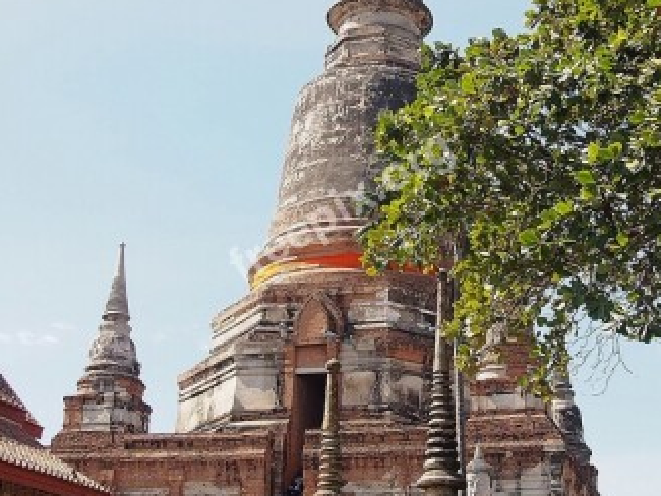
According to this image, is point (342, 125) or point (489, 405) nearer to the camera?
point (489, 405)

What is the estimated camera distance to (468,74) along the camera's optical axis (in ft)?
34.6

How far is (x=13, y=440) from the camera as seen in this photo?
19.9 metres

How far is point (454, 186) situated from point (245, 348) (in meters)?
21.7

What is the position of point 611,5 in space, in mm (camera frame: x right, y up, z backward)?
(2021, 1748, -9948)

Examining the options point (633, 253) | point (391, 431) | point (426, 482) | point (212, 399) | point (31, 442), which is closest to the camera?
point (633, 253)

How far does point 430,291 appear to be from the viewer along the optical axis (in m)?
32.2

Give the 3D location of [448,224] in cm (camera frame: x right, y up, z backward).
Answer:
(93, 18, -1091)

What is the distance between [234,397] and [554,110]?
22.4 meters

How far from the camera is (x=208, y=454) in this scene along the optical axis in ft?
93.1

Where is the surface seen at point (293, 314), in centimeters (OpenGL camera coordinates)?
(-83, -152, -3204)

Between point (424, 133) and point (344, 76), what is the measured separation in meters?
24.4

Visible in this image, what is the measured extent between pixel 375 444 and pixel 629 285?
689 inches

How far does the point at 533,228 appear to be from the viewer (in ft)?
32.2

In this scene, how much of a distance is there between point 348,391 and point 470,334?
18741 millimetres

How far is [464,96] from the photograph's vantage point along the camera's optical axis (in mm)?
10598

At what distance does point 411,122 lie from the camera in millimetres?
10900

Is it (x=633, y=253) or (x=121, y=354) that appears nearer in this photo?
(x=633, y=253)

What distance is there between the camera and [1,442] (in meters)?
18.8

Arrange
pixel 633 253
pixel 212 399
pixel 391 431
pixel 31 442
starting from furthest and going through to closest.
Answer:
pixel 212 399
pixel 391 431
pixel 31 442
pixel 633 253

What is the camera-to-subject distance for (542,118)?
10157 millimetres

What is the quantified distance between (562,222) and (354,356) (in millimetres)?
21373

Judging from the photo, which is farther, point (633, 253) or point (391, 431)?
point (391, 431)
